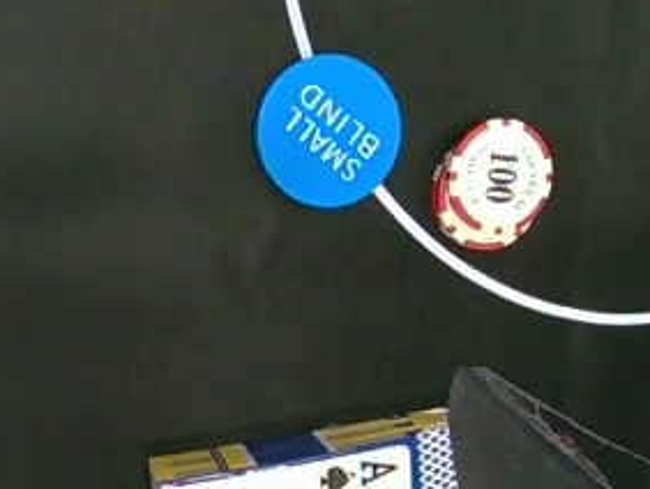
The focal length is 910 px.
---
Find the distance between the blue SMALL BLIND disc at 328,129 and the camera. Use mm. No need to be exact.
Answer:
303
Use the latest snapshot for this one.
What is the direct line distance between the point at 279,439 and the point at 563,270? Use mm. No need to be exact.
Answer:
124
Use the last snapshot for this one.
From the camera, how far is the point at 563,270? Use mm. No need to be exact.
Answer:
347
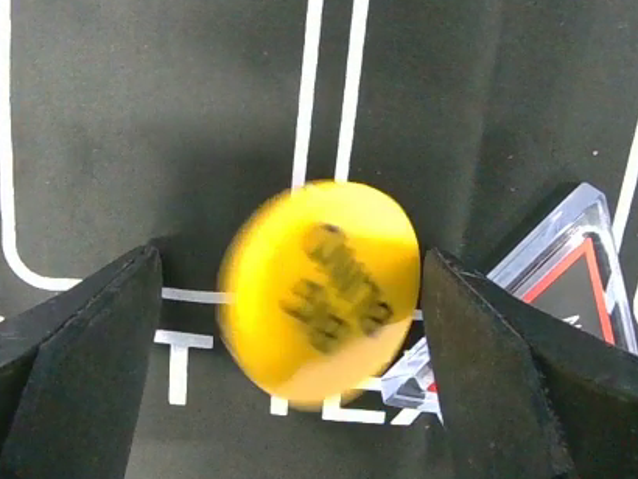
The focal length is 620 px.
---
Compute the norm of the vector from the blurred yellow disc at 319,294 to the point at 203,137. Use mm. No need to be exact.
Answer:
45
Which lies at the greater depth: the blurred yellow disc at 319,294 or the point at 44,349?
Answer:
blurred yellow disc at 319,294
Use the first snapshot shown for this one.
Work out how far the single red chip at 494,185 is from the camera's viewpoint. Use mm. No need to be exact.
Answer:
321
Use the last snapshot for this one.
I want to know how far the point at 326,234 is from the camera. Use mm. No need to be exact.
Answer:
136
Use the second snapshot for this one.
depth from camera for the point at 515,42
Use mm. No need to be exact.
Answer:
134
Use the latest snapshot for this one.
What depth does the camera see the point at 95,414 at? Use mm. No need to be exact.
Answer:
104
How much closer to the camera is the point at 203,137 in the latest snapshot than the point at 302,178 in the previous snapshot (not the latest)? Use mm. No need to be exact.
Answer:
162
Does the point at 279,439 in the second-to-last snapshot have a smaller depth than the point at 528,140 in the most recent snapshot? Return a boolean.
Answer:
false
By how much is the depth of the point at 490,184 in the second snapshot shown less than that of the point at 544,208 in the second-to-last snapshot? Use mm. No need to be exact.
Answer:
195
